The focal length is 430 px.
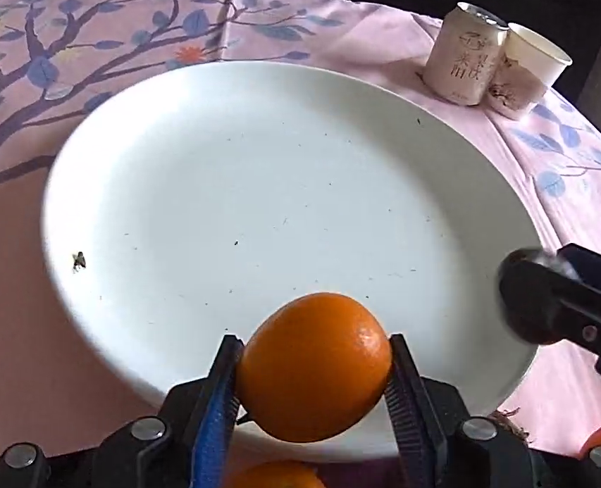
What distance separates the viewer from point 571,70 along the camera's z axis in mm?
1176

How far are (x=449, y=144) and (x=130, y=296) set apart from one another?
0.726 feet

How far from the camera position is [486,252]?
9.15 inches

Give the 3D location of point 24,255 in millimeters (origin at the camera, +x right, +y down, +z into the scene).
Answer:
(-134, 6, 180)

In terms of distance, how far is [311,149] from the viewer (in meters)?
0.271

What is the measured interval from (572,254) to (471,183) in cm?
10.5

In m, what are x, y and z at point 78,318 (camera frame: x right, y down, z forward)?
(-0.075, 0.025, 0.131)

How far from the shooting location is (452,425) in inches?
3.04

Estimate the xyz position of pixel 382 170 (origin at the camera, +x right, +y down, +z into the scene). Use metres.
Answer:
(0.053, -0.048, 0.275)

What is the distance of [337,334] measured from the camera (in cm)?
9.9

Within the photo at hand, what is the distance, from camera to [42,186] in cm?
20.8

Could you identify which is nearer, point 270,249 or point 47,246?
point 47,246

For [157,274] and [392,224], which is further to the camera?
[392,224]

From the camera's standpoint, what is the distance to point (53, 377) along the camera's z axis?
149mm

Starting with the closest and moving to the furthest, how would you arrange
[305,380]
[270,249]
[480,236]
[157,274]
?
[305,380] → [157,274] → [270,249] → [480,236]

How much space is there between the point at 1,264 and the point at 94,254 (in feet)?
0.182

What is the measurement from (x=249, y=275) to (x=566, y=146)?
35.9 cm

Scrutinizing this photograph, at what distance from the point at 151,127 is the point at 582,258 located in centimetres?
23.4

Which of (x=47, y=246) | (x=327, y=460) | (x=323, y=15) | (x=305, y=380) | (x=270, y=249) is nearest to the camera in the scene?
(x=305, y=380)

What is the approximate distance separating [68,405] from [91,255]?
64 mm

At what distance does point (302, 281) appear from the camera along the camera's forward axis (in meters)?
0.203

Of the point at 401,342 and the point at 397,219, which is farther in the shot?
the point at 397,219

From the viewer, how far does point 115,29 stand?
1.119 ft
